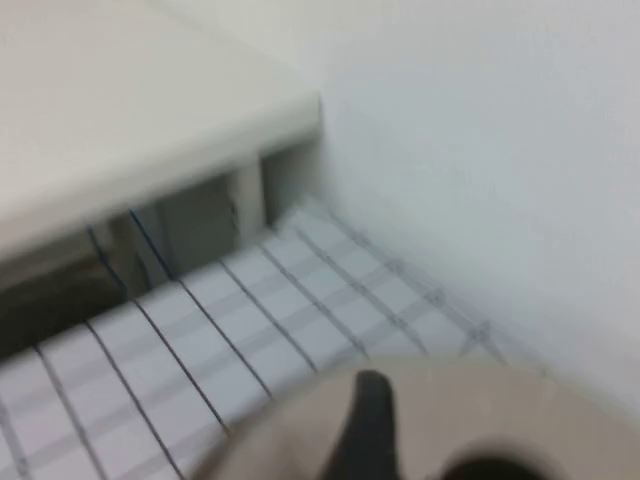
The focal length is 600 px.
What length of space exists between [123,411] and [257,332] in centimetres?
10.8

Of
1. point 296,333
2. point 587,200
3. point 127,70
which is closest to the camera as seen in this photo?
point 587,200

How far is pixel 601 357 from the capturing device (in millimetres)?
430

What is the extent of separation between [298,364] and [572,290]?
0.201 meters

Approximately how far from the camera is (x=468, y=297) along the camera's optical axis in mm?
506

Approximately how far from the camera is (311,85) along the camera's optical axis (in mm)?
575

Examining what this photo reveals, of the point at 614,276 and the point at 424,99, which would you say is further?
the point at 424,99

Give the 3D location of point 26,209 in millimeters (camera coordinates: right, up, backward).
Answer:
(-218, 33, -458)

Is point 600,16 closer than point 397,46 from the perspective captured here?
Yes

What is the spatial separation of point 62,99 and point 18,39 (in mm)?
183

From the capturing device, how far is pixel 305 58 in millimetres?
566

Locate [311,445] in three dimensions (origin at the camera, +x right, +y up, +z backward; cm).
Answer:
(-0.3, -8.9, -28.1)

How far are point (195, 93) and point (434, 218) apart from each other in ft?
0.832

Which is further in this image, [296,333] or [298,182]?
[298,182]

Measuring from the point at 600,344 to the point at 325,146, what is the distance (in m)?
0.307

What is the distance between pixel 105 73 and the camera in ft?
2.001

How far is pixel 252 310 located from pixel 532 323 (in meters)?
0.216

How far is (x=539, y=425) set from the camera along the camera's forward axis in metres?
0.305

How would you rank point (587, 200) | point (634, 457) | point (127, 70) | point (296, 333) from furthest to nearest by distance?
point (127, 70) → point (296, 333) → point (587, 200) → point (634, 457)

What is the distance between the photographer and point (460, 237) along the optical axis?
1.630 ft

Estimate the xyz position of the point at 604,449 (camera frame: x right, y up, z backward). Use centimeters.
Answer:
(13.9, -9.5, -29.7)

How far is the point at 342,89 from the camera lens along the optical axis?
53.9 centimetres

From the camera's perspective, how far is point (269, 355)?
1.452ft
